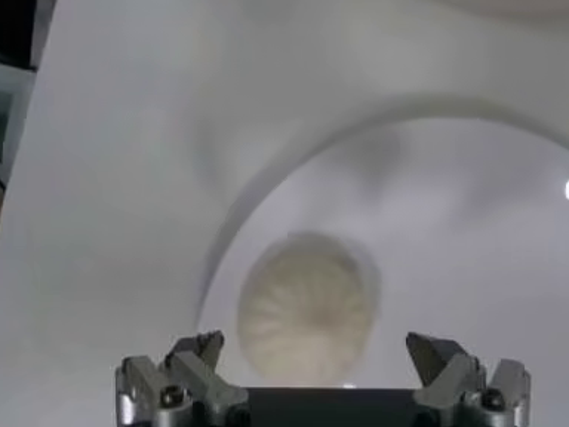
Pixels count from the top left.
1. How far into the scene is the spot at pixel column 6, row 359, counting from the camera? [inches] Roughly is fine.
12 inches.
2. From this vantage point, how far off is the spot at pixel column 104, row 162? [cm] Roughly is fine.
33 centimetres.
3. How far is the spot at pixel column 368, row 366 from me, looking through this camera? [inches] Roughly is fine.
12 inches.
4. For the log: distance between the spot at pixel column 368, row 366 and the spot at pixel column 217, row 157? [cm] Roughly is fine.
17 centimetres.
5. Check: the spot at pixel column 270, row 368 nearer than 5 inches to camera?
No.
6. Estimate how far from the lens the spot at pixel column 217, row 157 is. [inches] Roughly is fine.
13 inches.
